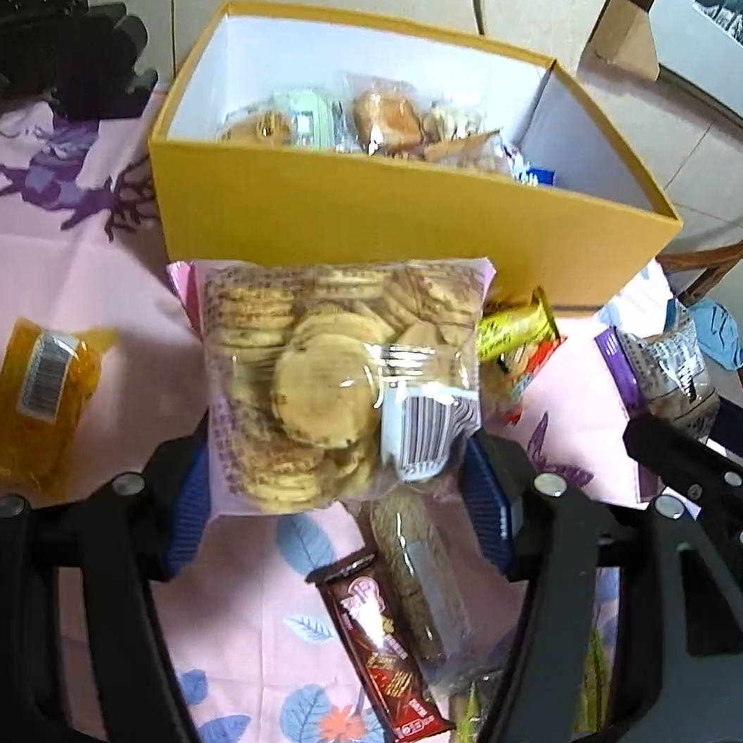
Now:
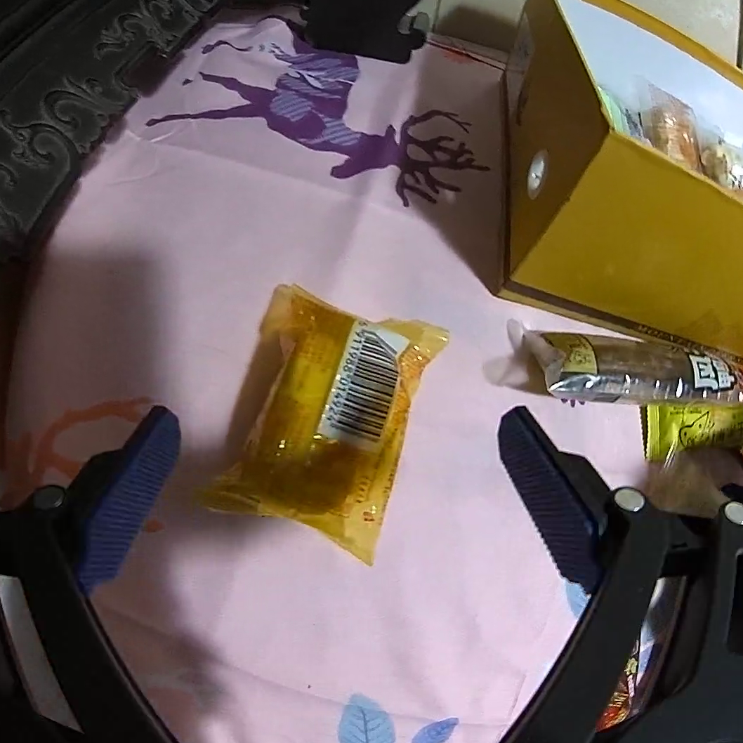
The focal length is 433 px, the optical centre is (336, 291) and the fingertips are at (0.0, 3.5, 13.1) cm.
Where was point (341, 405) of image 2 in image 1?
[30, 391]
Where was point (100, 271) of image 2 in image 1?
out of view
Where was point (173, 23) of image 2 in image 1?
out of view
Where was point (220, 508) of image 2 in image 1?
out of view
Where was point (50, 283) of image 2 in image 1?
out of view
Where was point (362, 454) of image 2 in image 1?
[44, 423]
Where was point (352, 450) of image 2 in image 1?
[38, 422]
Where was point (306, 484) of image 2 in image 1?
[13, 449]
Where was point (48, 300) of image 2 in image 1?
out of view
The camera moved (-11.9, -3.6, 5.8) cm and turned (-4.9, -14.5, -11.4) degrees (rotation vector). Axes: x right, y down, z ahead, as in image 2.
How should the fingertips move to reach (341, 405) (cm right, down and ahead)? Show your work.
Same point in image 1: (30, 391)
Lens distortion: too large to triangulate
Depth ≈ 16.2 cm
Right of the camera = (x − centre x) × depth / focal length = (341 − 336) × 16.2 / 433 = 0.2 cm
Down from the camera = (y − centre y) × depth / focal length = (405 − 291) × 16.2 / 433 = 4.3 cm
Offset = (right, down, depth) − fingertips = (0.2, 4.3, 16.2) − (0.0, 3.5, 13.1) = (0.2, 0.8, 3.1) cm
Would closing now pinch that exact spot? no
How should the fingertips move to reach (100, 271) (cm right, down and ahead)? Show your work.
Same point in image 1: out of view, so can't triangulate
Depth ≈ 21.9 cm
Right of the camera ≈ -13.4 cm
Down from the camera ≈ -1.2 cm
Offset = (right, down, depth) − fingertips = (-13.4, -1.2, 21.9) − (0.0, 3.5, 13.1) = (-13.4, -4.7, 8.8) cm
Would closing now pinch that exact spot? no
